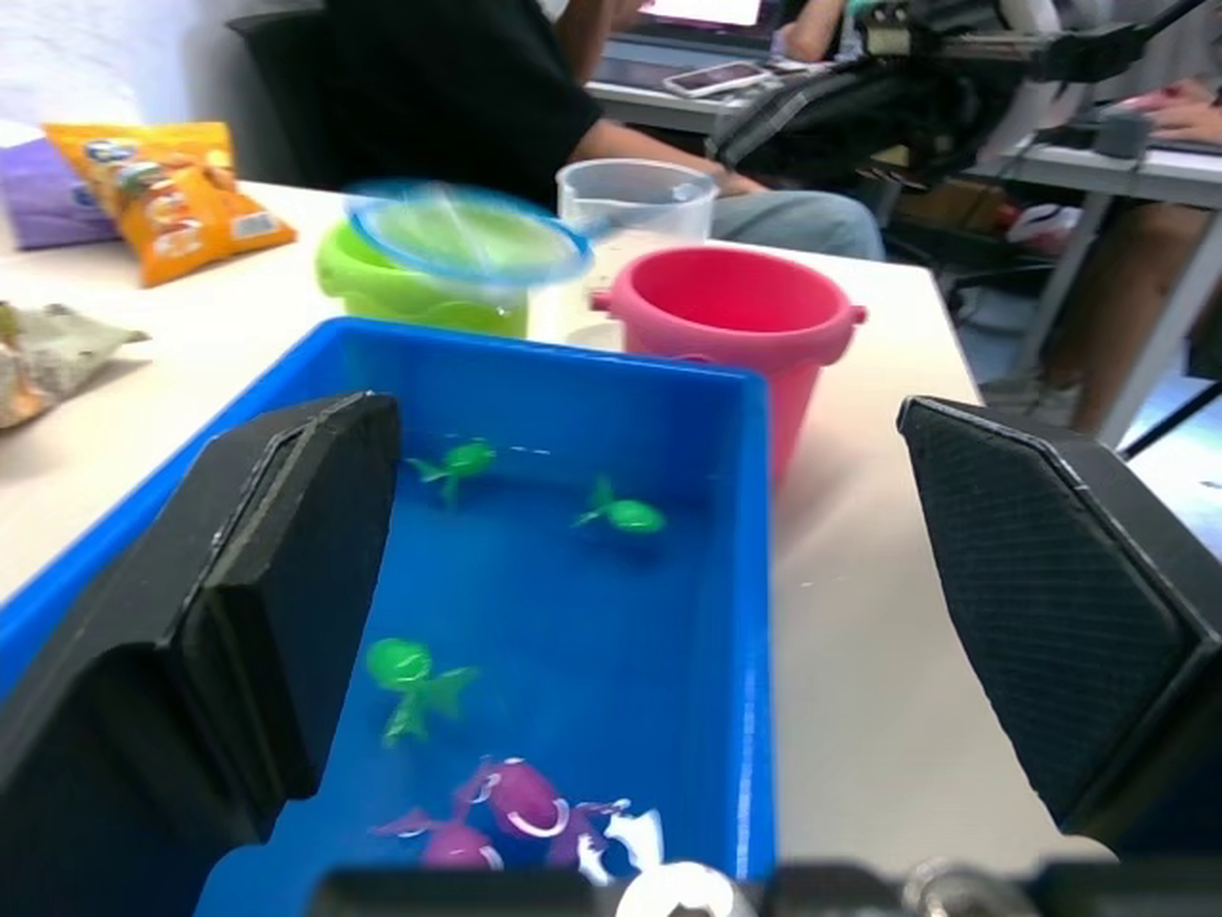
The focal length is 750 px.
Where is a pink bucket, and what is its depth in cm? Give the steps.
Location: (732, 306)
Opposite edges: (661, 252), (812, 390)
Size in the image = sqrt((812 - 661)^2 + (390 - 252)^2) = 205 px
Real size ≈ 9.9 cm
Distance = focal length * real size / size in the image = 750 * 9.9 / 205 = 36.2 cm
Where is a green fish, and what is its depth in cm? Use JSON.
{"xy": [634, 516], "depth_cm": 31.3}
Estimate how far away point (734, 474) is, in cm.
26.8
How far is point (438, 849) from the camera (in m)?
0.190
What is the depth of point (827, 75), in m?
0.283
